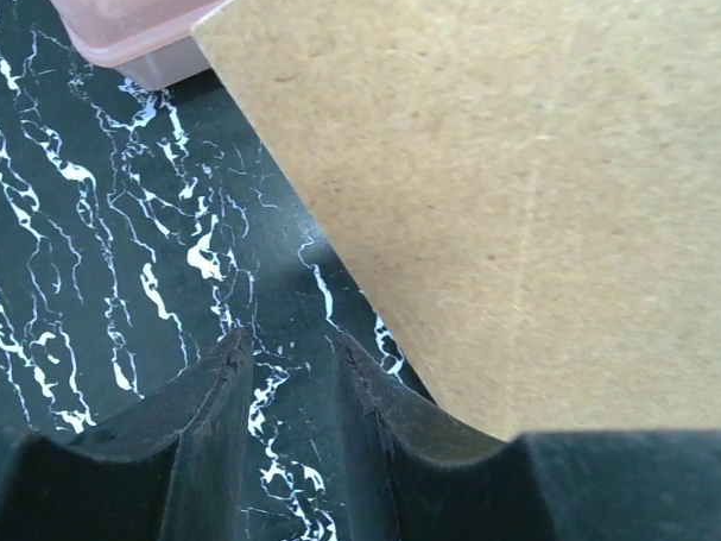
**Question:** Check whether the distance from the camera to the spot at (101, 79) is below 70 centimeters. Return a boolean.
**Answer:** true

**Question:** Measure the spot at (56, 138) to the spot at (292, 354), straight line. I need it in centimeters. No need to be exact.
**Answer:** about 29 centimeters

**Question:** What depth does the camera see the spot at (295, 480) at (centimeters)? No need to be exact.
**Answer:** about 45 centimeters

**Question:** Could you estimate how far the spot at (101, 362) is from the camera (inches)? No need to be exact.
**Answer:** about 17 inches

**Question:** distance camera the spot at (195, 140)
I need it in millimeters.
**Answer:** about 443 millimeters

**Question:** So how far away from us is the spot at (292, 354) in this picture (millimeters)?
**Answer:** about 453 millimeters

